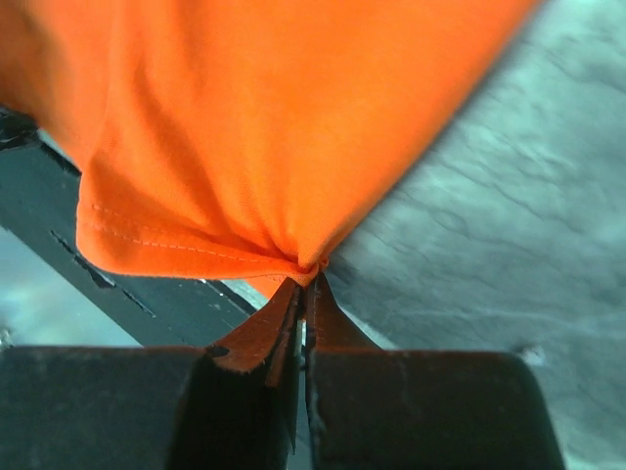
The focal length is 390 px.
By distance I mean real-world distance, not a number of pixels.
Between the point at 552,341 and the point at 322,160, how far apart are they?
3.35 inches

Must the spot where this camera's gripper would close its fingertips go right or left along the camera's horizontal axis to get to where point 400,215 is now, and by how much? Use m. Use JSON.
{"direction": "right", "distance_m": 0.030}

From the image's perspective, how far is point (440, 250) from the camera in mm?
115

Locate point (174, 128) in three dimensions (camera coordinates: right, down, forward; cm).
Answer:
(-5.1, -3.6, 13.4)

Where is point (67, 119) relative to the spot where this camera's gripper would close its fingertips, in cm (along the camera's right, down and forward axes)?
(-11.3, -7.1, 2.9)

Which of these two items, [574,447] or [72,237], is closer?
[574,447]

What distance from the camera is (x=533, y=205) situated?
0.312 ft

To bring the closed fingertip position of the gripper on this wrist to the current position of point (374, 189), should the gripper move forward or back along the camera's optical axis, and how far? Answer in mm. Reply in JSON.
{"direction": "back", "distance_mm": 38}

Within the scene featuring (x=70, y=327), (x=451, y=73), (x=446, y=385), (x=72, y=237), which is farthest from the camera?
(x=70, y=327)

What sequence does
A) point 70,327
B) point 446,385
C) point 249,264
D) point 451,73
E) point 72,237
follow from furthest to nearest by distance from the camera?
point 70,327, point 72,237, point 249,264, point 451,73, point 446,385

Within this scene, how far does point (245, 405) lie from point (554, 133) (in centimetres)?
8.4

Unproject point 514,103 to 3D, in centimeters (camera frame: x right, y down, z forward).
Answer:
(4.4, -2.9, 8.7)

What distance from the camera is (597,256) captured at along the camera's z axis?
3.66 inches

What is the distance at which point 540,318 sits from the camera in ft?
0.36

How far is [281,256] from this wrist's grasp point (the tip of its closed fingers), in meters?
0.02

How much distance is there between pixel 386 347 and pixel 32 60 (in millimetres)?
198

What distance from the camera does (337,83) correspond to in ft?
0.33

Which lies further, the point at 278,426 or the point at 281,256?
the point at 281,256

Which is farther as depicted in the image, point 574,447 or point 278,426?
point 574,447

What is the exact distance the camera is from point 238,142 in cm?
12.6

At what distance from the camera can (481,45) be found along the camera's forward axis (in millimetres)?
82

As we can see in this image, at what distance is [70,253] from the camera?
0.26 m

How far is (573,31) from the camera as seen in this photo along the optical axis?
75 mm

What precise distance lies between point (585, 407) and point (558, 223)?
63mm

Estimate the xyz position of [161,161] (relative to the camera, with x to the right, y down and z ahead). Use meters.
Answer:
(-0.057, -0.026, 0.137)

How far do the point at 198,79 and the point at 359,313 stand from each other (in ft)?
0.33

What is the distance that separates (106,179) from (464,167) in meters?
0.13
